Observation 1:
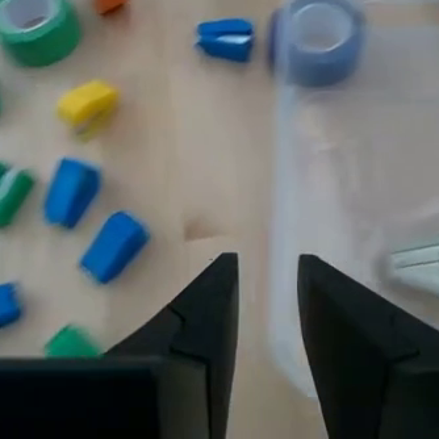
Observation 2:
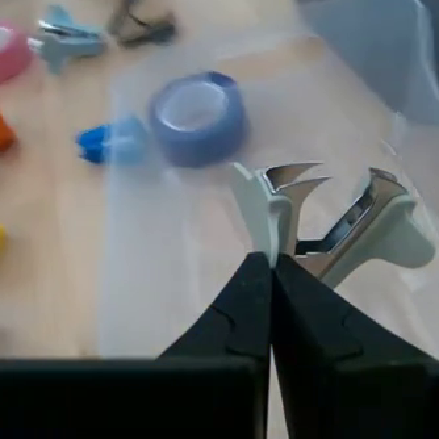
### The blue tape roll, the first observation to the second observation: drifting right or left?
left

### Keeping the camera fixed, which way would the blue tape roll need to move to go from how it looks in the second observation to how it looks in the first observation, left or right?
right

